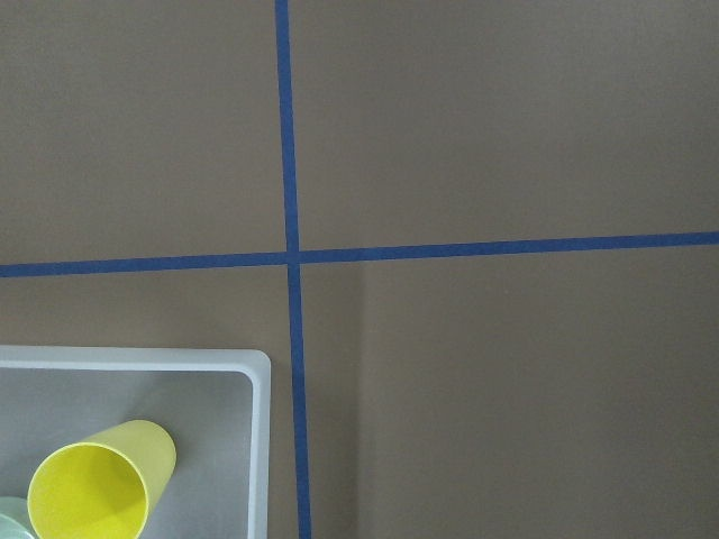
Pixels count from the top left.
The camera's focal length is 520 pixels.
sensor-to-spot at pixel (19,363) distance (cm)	40.7
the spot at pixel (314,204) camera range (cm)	40.9
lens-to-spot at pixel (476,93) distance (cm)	40.9
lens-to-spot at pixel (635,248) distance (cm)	41.5
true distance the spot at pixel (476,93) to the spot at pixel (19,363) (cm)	41.5
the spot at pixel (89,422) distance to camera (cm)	40.9
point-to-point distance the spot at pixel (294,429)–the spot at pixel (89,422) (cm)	16.1
